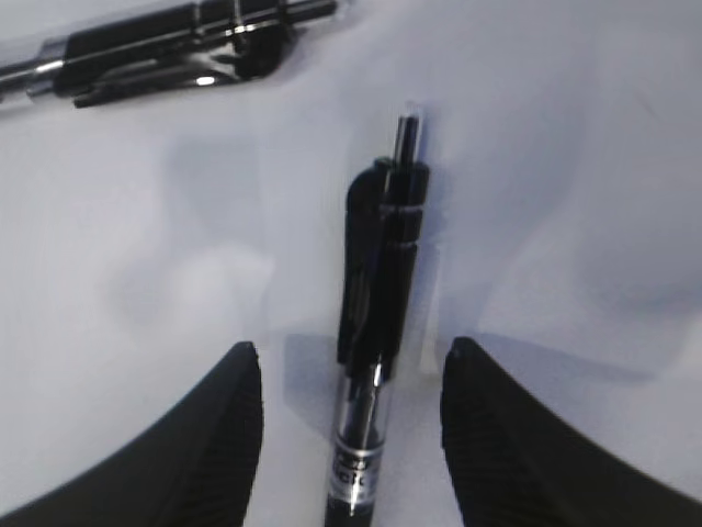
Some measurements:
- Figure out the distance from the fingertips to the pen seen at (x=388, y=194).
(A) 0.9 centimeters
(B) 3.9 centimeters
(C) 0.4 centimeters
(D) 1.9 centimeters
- (B)
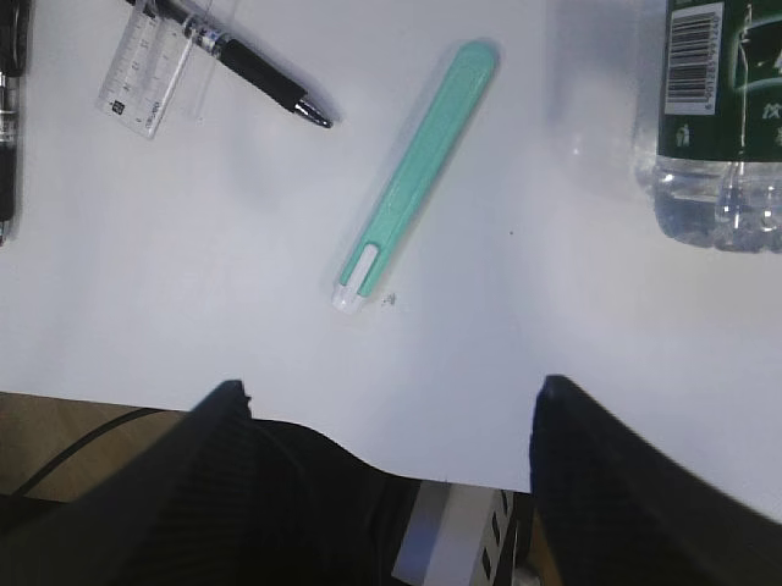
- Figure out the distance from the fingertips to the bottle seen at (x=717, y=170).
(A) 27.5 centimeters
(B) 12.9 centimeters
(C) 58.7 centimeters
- (B)
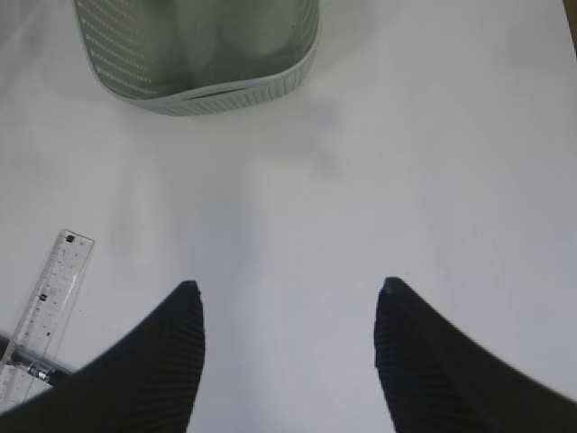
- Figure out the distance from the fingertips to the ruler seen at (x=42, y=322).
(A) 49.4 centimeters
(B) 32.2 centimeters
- (B)
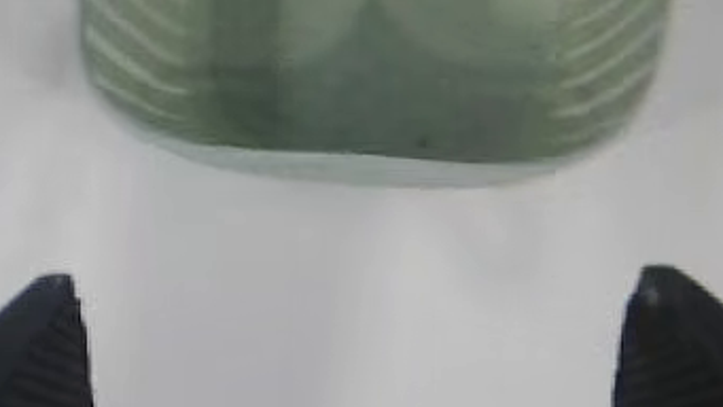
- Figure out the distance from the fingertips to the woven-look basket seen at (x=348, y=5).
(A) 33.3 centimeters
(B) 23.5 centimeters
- (B)
